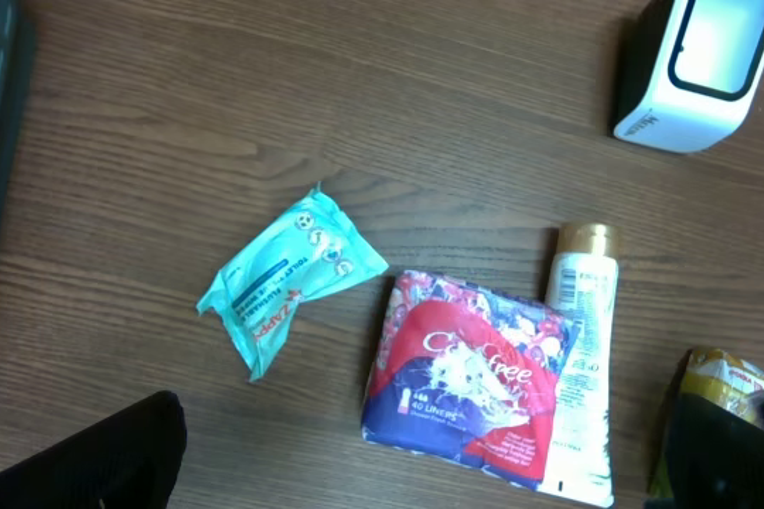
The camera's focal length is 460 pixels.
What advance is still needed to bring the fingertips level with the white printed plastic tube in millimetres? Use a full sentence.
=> The white printed plastic tube lies ahead of the gripper tips, along the gripper axis, by 232 mm.
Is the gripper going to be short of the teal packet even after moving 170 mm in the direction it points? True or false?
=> True
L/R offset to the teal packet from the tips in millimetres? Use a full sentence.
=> For the fingers to line up with the teal packet, the hand should shift 76 mm to the left.
